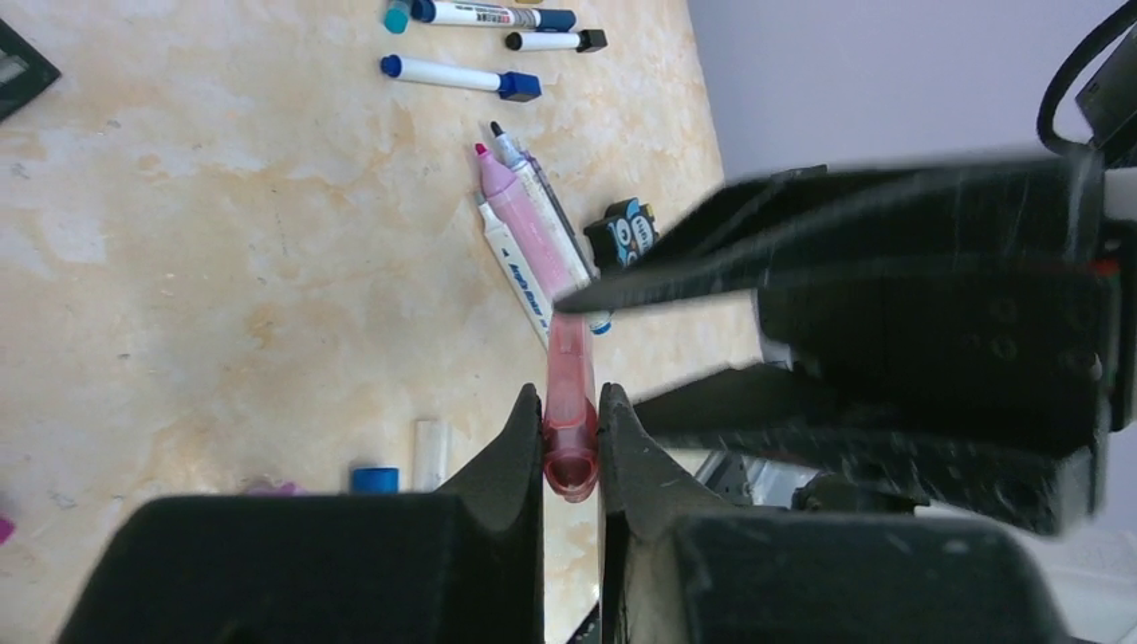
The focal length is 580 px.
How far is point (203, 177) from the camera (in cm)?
18.9
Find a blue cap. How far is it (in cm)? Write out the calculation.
Position in the image: (373, 479)
Opposite edges: (350, 480), (397, 480)
Span in pixels = 397 − 350 = 47 px
Real span ≈ 1.8 cm
Distance = focal length × real span ÷ span in pixels = 580 × 1.8 ÷ 47 = 22.2 cm
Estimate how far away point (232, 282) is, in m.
0.194
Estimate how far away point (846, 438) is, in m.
0.153
